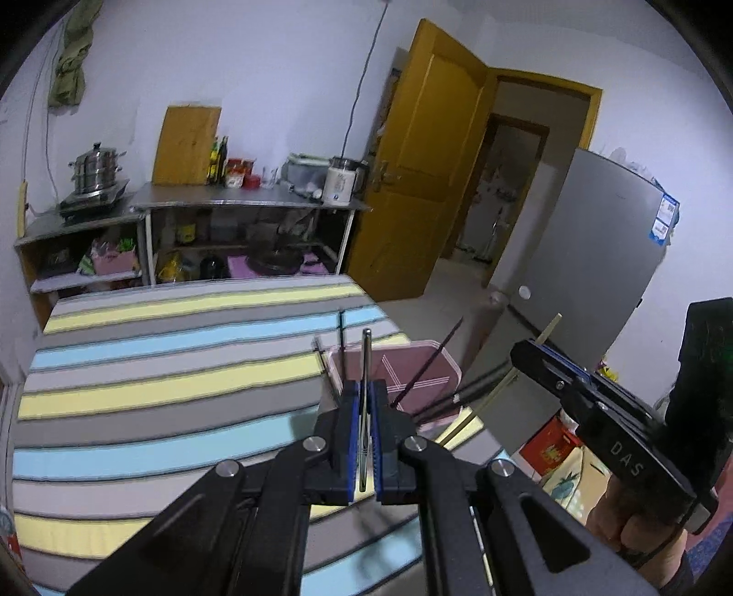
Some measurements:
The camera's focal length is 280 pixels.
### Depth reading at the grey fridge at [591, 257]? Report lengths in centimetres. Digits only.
76.4

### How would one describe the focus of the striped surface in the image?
Slightly soft and blurry.

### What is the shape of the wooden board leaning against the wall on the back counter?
The board is roughly rectangular.

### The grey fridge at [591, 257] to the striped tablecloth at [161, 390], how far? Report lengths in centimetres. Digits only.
125.0

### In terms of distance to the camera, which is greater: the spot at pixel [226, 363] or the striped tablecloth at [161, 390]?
spot at pixel [226, 363]

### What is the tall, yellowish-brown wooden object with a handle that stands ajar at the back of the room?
It is a door.

